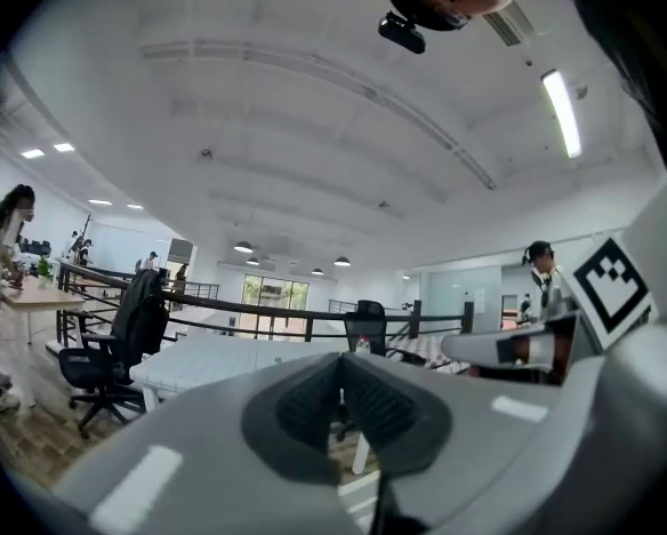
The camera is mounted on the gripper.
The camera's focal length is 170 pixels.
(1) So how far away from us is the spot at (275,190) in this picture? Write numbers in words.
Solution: thirteen feet
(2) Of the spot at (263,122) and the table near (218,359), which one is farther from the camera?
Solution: the spot at (263,122)
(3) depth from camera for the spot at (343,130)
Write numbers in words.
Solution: seven feet
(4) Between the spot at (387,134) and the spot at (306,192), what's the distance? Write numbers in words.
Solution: eight feet
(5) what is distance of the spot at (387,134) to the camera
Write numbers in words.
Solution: seven feet
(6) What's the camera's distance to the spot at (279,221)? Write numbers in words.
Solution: seventeen feet
